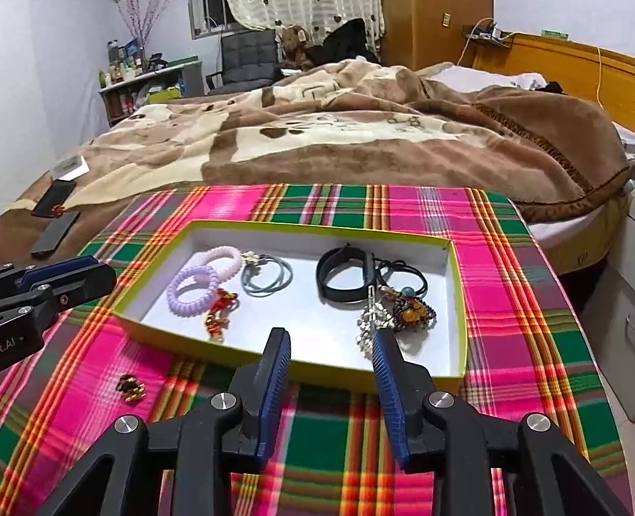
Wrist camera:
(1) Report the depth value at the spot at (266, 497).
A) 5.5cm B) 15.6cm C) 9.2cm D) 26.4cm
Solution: B) 15.6cm
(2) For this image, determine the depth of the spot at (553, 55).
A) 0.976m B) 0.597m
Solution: A) 0.976m
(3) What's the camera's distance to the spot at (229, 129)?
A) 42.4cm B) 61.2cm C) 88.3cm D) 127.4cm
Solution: C) 88.3cm
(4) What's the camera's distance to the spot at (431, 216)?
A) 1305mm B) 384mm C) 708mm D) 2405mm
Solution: B) 384mm
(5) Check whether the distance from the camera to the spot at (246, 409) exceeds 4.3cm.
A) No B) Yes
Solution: B) Yes
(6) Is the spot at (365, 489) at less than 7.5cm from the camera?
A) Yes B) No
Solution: B) No
